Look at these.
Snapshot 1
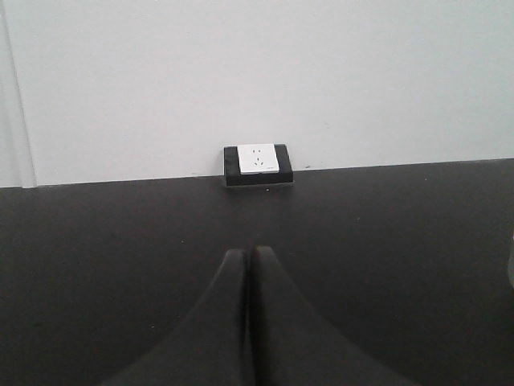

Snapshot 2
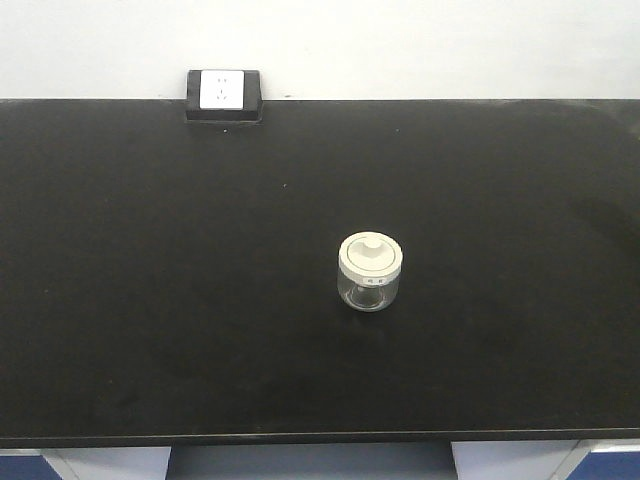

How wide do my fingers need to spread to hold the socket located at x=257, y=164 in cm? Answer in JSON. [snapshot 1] {"value_cm": 8.5}
